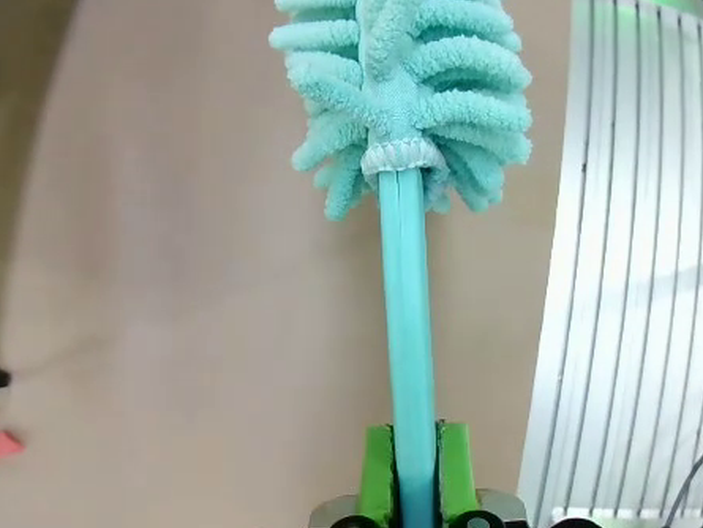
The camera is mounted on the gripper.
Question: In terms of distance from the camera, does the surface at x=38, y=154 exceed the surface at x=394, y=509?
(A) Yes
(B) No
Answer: A

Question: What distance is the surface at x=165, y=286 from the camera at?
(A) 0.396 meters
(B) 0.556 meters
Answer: A

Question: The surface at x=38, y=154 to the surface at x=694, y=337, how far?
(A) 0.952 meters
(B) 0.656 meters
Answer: B

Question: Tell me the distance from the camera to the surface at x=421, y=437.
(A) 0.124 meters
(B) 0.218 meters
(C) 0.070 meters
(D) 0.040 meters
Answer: A

